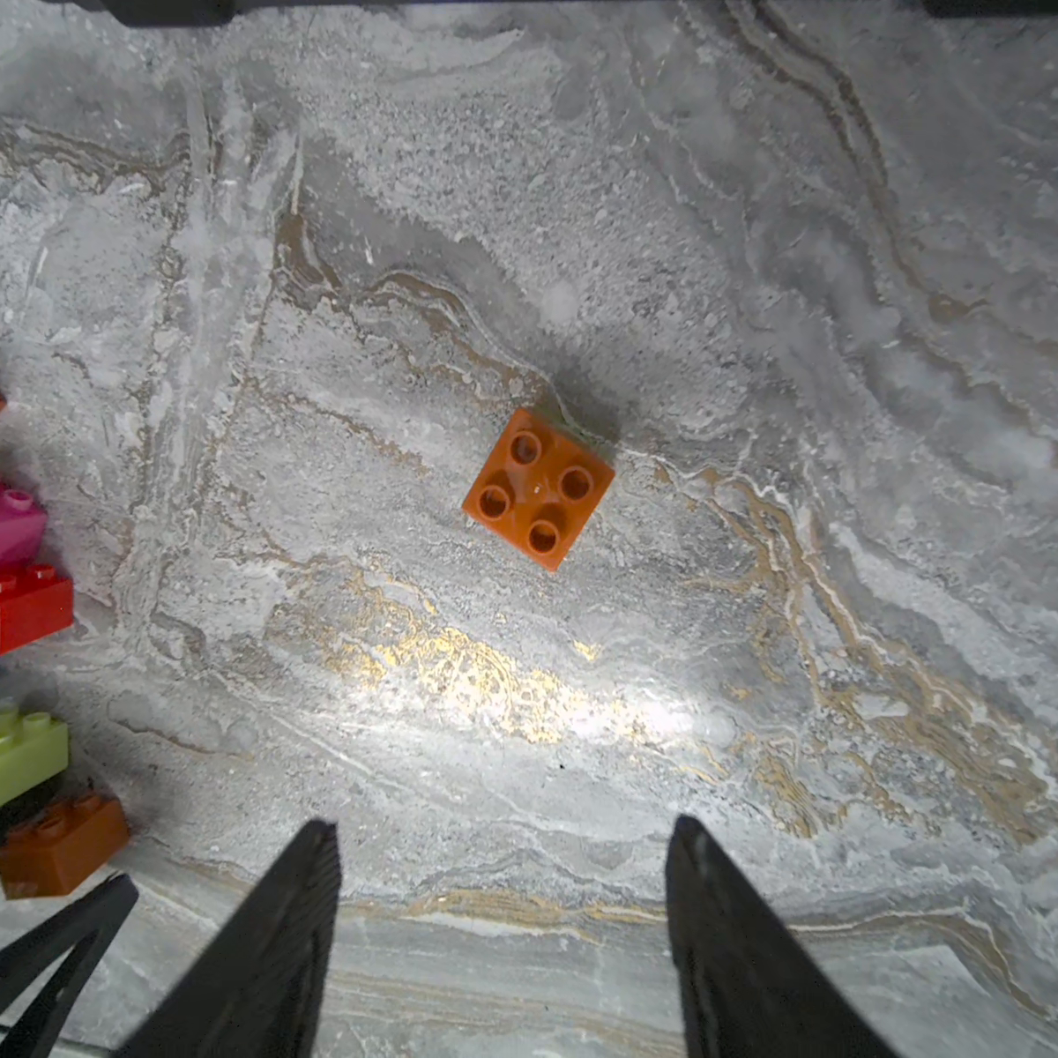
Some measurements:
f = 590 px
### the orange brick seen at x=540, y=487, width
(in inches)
1.2 inches.

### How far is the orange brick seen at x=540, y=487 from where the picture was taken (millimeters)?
161 millimeters.

